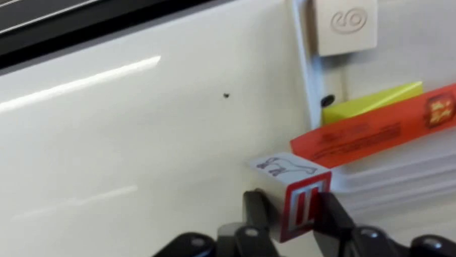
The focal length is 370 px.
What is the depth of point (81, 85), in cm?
25.7
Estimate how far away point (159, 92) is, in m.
0.26
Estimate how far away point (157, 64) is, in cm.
25.1
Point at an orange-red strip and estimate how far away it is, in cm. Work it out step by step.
Position in the image: (414, 119)
Opposite edges: (413, 97), (426, 135)
Size in pixels = √((426 − 413)² + (135 − 97)²) = 40 px
True size ≈ 2.5 cm
Distance = focal length × true size / size in pixels = 370 × 2.5 / 40 = 23.1 cm
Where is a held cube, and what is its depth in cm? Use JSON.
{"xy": [293, 185], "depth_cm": 15.3}
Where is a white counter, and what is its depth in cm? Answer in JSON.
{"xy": [106, 167], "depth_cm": 29.1}
